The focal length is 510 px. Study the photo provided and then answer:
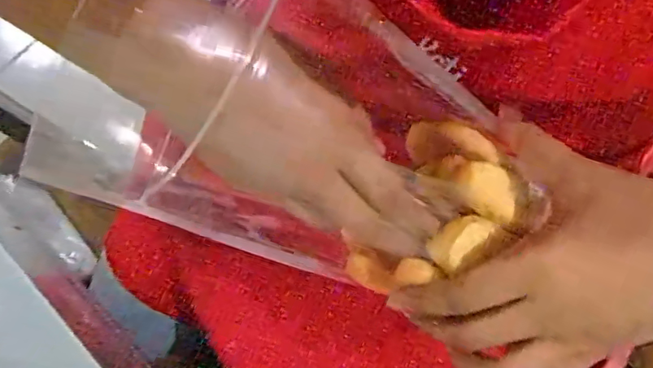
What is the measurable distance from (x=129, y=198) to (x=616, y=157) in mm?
252

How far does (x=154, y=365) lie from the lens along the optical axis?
449mm

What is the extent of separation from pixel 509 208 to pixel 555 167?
0.107 ft

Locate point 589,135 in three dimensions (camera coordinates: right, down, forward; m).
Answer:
(0.136, -0.025, 0.261)

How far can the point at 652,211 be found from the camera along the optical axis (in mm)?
243

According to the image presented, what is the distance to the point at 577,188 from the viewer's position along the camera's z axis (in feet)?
0.86

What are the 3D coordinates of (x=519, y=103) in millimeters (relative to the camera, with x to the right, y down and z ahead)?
(106, -43, 277)

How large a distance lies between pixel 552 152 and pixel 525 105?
29mm

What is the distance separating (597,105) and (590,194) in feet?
0.15

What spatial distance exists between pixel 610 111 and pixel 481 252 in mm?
96

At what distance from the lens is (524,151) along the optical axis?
27.9cm

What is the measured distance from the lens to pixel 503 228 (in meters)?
0.27

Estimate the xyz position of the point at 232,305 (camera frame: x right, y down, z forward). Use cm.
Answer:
(-9.1, 12.0, 50.4)

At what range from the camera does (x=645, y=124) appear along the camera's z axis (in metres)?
0.25

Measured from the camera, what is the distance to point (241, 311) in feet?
1.66

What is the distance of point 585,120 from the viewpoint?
0.26m

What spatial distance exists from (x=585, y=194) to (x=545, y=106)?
51 mm

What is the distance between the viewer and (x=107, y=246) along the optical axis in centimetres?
49.2
